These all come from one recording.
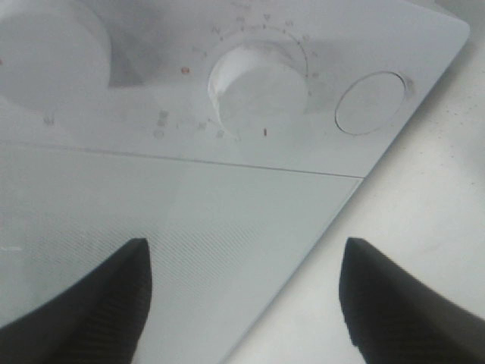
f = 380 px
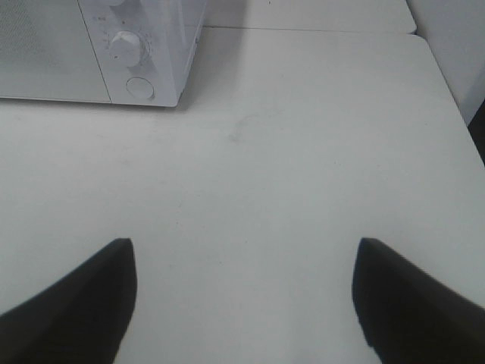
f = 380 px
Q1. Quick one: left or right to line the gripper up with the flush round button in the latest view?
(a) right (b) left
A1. b

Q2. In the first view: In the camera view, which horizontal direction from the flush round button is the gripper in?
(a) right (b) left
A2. b

